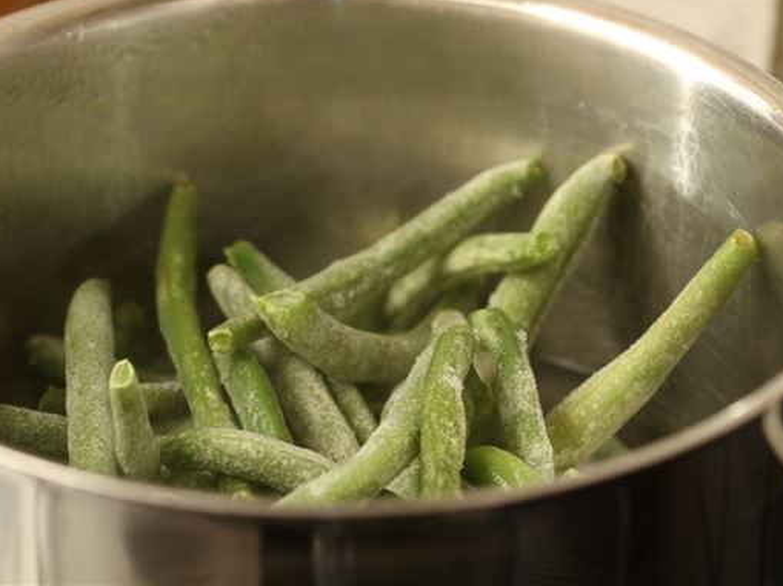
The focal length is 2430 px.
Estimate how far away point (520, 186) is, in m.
0.48
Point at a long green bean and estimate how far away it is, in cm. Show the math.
Pixel: (400, 246)
Endpoints: (213, 348), (542, 169)
Size in the image = √((542 - 213)² + (348 - 169)²) = 375 px
Real size ≈ 7.2 cm
Distance = focal length · real size / size in the image = 2430 · 7.2 / 375 = 46.7 cm
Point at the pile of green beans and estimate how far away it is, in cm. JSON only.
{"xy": [351, 376], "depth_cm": 44.6}
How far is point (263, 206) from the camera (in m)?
0.50
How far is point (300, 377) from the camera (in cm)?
44.1
